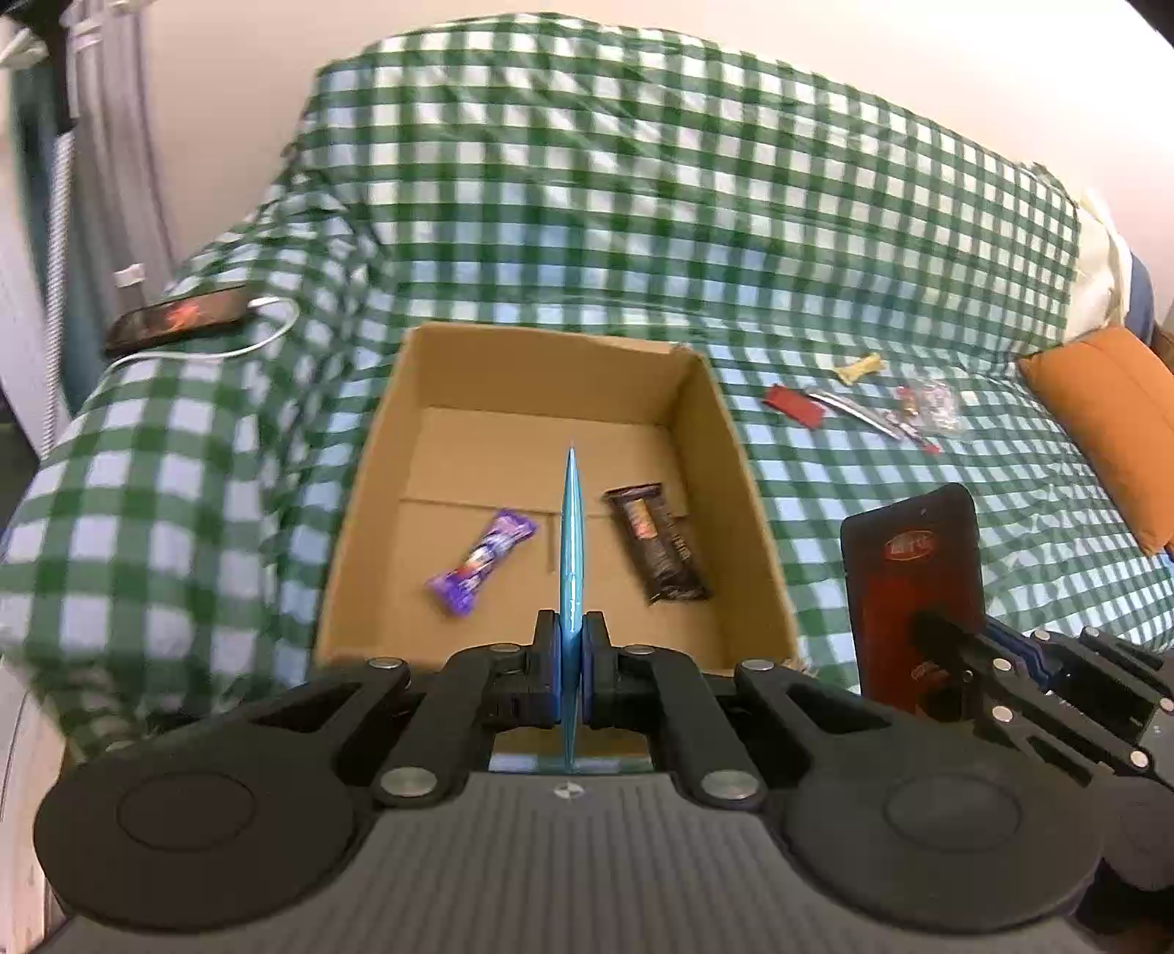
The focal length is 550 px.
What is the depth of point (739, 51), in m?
0.575
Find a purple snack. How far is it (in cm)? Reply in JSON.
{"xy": [507, 528], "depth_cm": 44.6}
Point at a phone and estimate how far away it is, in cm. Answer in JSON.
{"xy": [210, 312], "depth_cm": 40.6}
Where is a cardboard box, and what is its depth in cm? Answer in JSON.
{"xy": [478, 419], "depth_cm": 55.9}
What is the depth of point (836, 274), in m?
0.762
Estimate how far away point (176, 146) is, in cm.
66.5
